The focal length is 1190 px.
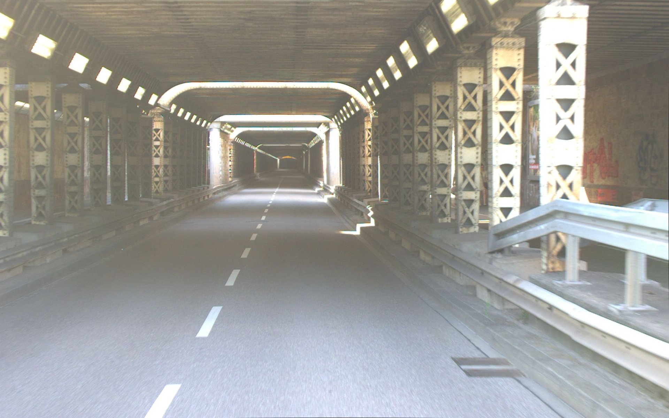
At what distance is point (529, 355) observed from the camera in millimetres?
10624

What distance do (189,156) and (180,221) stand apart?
11632 mm

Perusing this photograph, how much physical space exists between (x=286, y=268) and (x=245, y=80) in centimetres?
1890

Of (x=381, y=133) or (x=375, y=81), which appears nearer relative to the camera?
(x=375, y=81)

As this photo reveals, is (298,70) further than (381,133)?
No

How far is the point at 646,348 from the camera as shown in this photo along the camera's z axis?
8.15 m

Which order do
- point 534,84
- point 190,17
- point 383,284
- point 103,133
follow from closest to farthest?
point 534,84 < point 383,284 < point 190,17 < point 103,133

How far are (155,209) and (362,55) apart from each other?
27.0ft

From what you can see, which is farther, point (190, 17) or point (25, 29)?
point (190, 17)

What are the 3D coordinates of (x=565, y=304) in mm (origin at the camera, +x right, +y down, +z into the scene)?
(2115, 904, 10830)

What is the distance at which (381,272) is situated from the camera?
21.6m

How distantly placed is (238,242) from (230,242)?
0.20 metres

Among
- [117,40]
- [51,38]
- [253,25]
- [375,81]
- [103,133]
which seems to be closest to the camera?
[51,38]

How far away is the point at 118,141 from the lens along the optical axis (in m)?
30.2

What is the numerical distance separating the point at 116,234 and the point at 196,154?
25503 mm

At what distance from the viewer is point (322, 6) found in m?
20.9

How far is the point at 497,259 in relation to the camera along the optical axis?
15.0 metres

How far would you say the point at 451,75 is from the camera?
23286mm

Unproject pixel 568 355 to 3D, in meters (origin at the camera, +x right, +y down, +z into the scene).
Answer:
(2.07, 1.31, 10.47)

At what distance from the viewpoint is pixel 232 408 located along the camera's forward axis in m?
8.55

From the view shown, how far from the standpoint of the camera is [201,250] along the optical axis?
26606 mm

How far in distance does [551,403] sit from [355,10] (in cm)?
1363

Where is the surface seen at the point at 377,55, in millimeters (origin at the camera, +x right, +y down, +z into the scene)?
(1166, -3792, 30559)
